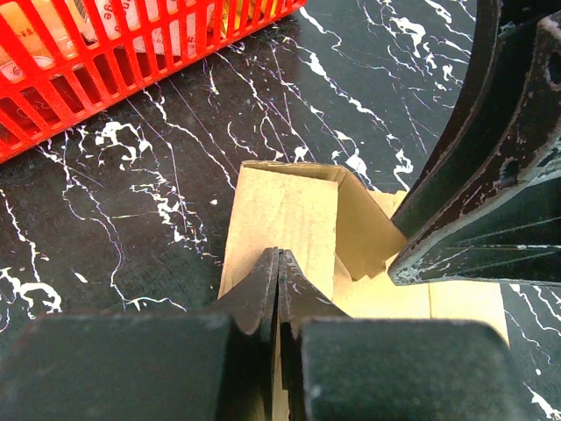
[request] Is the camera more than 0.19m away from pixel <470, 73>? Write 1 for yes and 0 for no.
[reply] 0
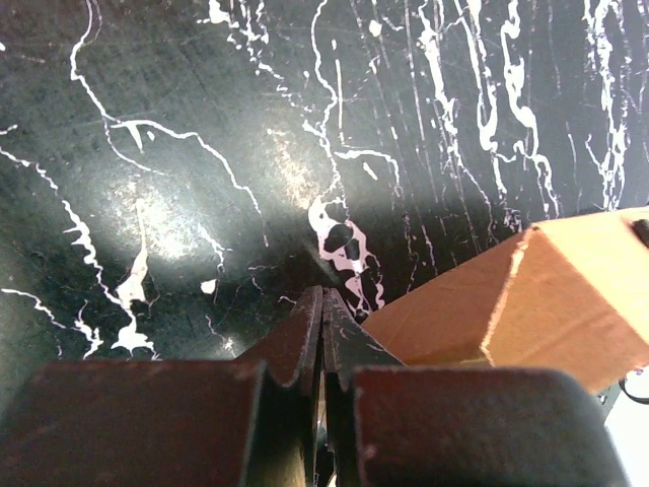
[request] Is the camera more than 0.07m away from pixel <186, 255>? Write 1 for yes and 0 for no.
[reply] 1
